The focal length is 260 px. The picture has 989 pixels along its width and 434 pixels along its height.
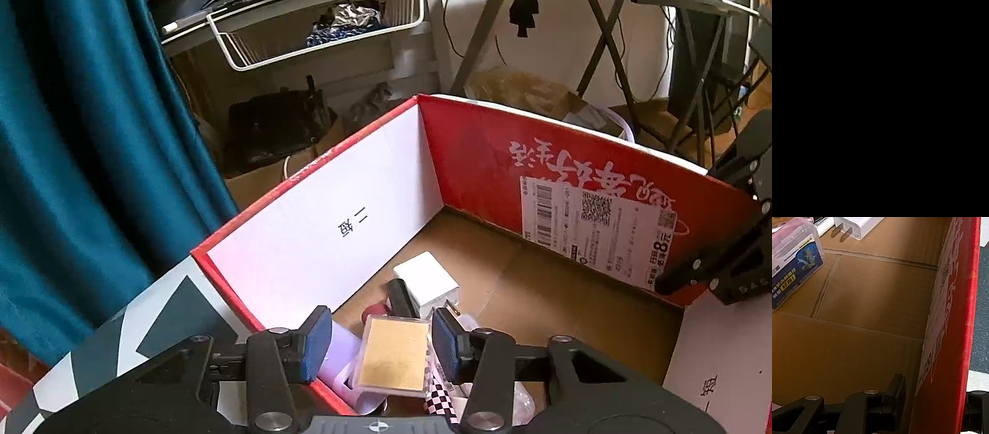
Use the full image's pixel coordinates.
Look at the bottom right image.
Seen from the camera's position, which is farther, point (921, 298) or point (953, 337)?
point (921, 298)

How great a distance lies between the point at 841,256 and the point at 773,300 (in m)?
0.08

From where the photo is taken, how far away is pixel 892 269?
0.25 m

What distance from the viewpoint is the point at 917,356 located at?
21.1 cm

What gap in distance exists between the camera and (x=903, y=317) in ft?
0.74

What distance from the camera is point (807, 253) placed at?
0.23 m

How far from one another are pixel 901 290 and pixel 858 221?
0.278 ft

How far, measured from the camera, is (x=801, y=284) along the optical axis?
0.796 ft

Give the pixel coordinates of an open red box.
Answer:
(958,267)

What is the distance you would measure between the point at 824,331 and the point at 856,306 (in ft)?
0.12

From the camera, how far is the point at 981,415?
7.8 centimetres

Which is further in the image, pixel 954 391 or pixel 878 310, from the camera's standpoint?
pixel 878 310

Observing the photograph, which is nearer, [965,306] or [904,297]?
[965,306]

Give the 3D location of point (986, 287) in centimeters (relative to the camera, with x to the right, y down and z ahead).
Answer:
(9.9, -3.6, 23.6)

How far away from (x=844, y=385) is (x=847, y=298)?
7.7cm

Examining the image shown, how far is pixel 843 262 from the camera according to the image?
25.4 cm

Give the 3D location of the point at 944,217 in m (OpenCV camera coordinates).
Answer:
(0.070, -0.123, 0.279)

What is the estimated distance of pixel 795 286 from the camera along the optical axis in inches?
9.34
